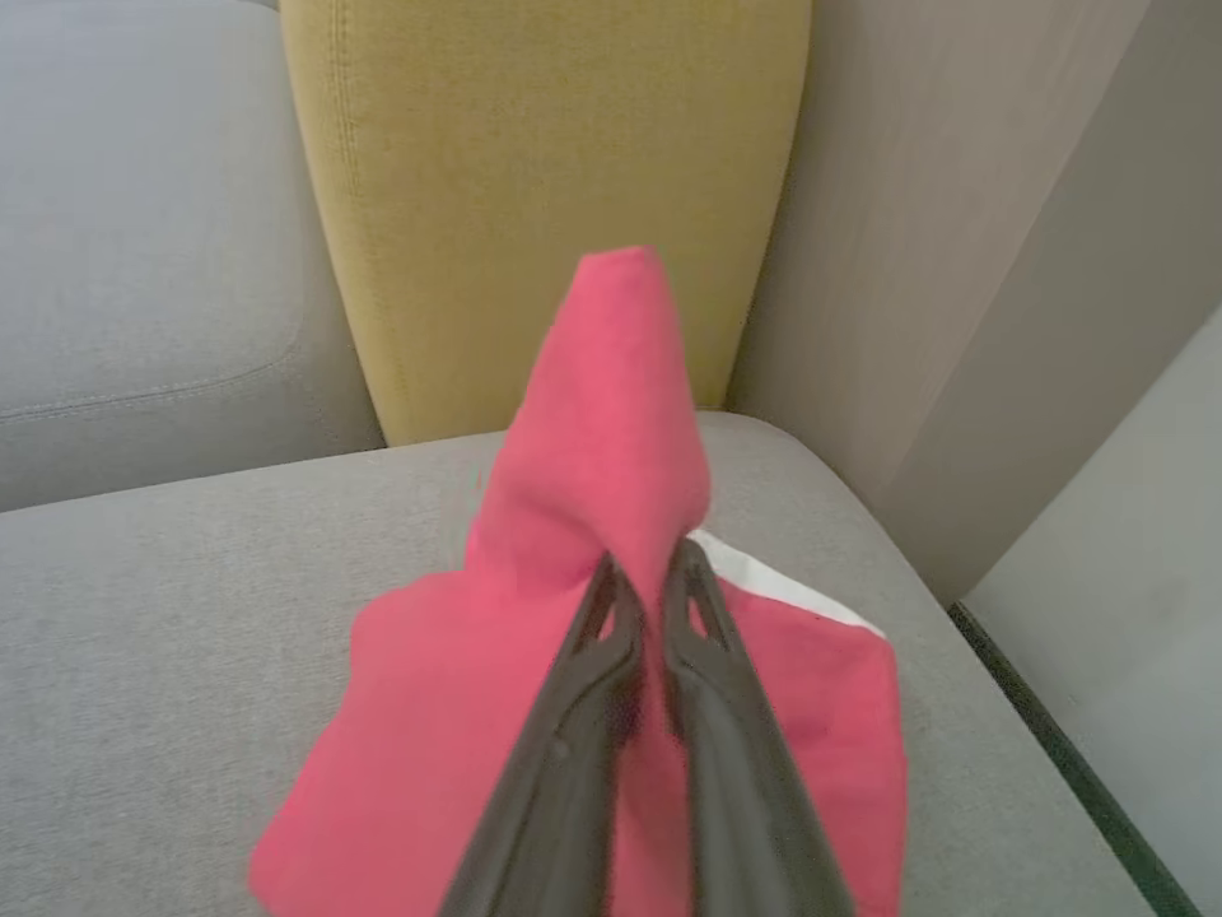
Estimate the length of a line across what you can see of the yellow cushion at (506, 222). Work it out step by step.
Physical span ≈ 28.8 cm
Edge pixels: (325, 222), (770, 222)
Span in pixels = 770 - 325 = 445 px
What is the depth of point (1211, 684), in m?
0.46
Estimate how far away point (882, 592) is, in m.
0.33
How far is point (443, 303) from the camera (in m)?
0.40
